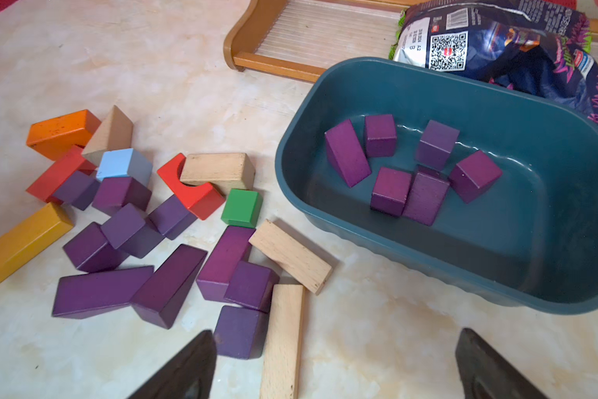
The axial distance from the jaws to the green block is 15 cm.
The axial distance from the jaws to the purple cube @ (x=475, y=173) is 15 cm.
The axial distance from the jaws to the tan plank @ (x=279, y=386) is 5 cm.
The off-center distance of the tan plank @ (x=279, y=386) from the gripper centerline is 4 cm to the left.
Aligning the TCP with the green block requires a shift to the left.
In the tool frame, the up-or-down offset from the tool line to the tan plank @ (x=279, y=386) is 11 cm down.
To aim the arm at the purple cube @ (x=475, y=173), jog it 12 cm to the right and 0 cm up.
